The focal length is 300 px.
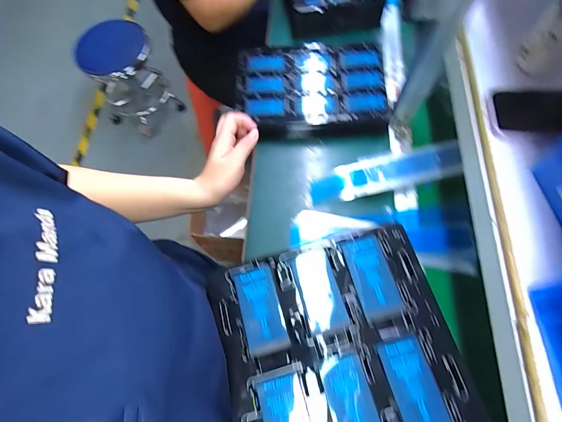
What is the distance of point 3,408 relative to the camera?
0.135 meters

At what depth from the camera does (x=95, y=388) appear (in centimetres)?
16.1

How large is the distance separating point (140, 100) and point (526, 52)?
154.6cm

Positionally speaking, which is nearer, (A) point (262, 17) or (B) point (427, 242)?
(B) point (427, 242)

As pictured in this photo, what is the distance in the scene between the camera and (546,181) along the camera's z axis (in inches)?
13.54

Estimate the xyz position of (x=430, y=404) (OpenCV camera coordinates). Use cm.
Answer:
(13.9, 18.0, 27.9)

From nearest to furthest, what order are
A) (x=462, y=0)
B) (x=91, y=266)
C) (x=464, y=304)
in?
(x=91, y=266) < (x=462, y=0) < (x=464, y=304)

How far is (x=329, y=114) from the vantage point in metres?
0.641

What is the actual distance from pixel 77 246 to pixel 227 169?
224mm

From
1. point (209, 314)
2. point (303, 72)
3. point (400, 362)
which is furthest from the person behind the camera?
point (303, 72)

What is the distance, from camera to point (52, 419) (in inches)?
5.69

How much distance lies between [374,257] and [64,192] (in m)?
0.290

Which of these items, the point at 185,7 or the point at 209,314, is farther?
the point at 185,7

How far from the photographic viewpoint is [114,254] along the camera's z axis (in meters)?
0.203

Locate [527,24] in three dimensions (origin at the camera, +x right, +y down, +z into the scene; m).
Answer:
(0.320, -0.242, 0.387)

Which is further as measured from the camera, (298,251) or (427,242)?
(427,242)

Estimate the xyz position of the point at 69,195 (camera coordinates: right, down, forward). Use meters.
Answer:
(-0.150, -0.011, 0.213)

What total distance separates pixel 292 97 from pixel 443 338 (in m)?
0.537

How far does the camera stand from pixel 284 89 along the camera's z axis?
0.669 metres

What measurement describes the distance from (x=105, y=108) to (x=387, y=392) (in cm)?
172.0

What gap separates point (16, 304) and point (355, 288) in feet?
0.905

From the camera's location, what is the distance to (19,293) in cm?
15.4

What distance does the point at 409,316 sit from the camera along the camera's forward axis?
0.996 feet
